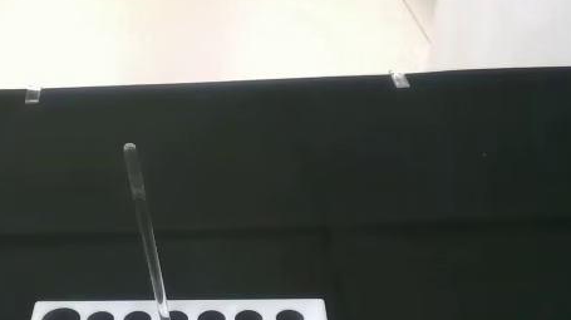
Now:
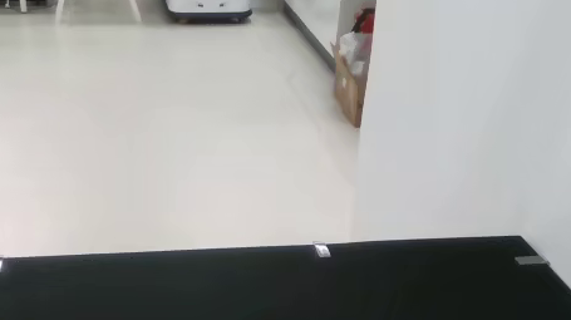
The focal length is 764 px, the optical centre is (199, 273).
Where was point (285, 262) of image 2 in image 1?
[357, 93]
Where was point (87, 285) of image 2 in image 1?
[133, 116]
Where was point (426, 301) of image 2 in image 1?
[522, 134]
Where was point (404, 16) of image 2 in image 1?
out of view
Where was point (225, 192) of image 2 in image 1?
[285, 46]
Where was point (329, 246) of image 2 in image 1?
[407, 76]
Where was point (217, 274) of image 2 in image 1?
[279, 105]
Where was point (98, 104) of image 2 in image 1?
out of view
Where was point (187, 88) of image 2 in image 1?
out of view
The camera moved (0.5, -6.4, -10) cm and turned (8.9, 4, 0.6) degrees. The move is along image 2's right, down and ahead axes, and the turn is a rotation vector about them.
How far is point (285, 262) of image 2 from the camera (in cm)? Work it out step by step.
In image 1: (357, 93)
Lens distortion: small
Corrected for the turn = (357, 93) rotated by (-8.9, -4, -0.6) degrees = (298, 215)
Disparity in y = 215 − 262 = -47 px
Pixels from centre = 215 − 273 = -58 px
Depth = (focal length × move down − pixels from centre × move ahead) ÷ disparity = (764 × (-6.4) − (-58) × (-10)) ÷ (-47) = (-4889.6 − 580) ÷ (-47) = -5469.6 ÷ (-47) = 116.4 cm
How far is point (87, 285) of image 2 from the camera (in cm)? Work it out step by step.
In image 1: (133, 116)
Lens distortion: small
Corrected for the turn = (133, 116) rotated by (-8.9, -4, -0.6) degrees = (80, 237)
Disparity in y = 237 − 285 = -48 px
Pixels from centre = 237 − 273 = -36 px
Depth = (focal length × move down − pixels from centre × move ahead) ÷ disparity = (764 × (-6.4) − (-36) × (-10)) ÷ (-48) = (-4889.6 − 360) ÷ (-48) = -5249.6 ÷ (-48) = 109.4 cm
